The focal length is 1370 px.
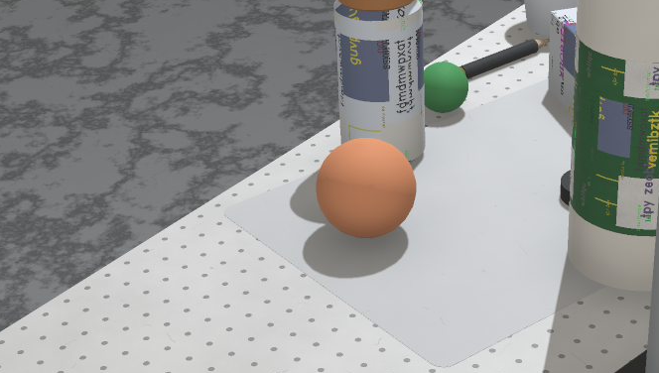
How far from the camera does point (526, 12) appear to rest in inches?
47.51

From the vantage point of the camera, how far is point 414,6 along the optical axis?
3.123ft

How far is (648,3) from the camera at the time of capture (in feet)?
2.492

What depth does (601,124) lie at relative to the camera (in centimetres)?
81.0

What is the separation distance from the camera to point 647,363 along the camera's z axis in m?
0.735

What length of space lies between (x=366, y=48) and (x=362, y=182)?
0.116m

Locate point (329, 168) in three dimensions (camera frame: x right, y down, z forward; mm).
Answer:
(0, -12, 895)

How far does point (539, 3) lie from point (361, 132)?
279 millimetres

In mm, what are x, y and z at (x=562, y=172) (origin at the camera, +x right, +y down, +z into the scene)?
(167, -10, 987)

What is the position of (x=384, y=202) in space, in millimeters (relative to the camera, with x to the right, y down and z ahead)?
(35, 11, 885)

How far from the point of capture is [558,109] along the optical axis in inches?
42.24

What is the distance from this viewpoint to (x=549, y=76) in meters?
1.098

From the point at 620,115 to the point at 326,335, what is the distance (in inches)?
8.57

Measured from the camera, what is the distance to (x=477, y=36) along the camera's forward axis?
3.951ft

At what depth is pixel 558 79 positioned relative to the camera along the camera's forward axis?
1079 mm
